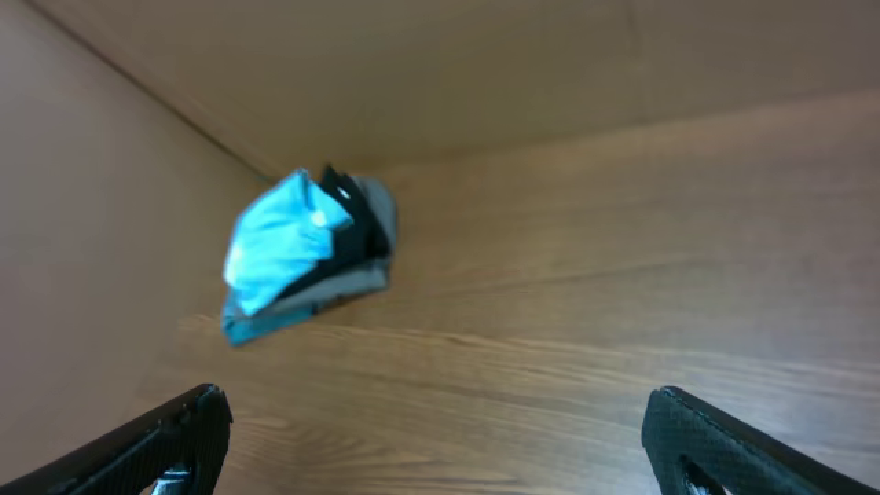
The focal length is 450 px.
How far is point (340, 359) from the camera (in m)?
0.704
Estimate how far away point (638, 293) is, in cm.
54.2
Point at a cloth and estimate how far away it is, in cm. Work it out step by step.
Location: (282, 235)
Endpoints: (225, 278), (334, 199)
Span in the image = sqrt((334 - 225)^2 + (278 - 199)^2) = 135 px
True span: about 23.2 cm
Depth = focal length * true span / span in the image = 450 * 23.2 / 135 = 77.3 cm
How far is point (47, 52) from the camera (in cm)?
80.4
